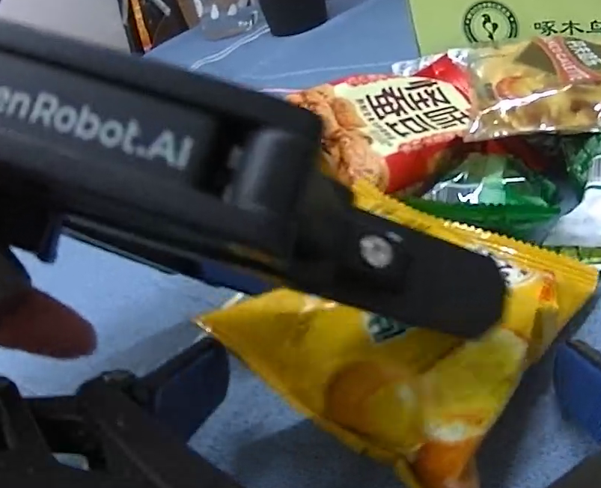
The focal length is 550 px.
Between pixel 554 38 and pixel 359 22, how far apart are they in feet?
1.03

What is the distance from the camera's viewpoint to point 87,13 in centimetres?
83.9

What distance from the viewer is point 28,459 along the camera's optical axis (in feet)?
0.21

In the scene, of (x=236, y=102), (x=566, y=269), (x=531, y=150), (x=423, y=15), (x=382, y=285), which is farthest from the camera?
(x=423, y=15)

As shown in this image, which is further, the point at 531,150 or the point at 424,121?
the point at 424,121

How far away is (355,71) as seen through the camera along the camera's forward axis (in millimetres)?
417

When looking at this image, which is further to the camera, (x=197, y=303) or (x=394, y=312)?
(x=197, y=303)

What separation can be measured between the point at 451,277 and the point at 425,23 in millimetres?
276

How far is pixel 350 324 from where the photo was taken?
0.438 ft

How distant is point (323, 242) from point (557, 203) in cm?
14.1

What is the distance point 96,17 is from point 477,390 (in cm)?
92.8

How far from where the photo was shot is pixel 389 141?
225 mm

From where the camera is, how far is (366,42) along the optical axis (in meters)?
0.47

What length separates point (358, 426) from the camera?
13.0cm

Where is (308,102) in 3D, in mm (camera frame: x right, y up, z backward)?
(3, 64, -252)

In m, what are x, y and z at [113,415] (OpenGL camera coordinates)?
(-0.029, -0.026, -0.080)

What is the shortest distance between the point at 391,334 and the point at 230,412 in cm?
8.1

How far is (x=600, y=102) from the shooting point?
0.613 feet

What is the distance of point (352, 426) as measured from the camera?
0.13 m

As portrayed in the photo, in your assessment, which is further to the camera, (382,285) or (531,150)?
(531,150)

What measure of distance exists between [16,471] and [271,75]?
43.9cm

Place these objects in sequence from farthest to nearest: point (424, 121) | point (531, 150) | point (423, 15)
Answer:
point (423, 15)
point (424, 121)
point (531, 150)

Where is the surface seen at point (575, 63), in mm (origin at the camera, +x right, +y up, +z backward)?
(116, 78, -211)
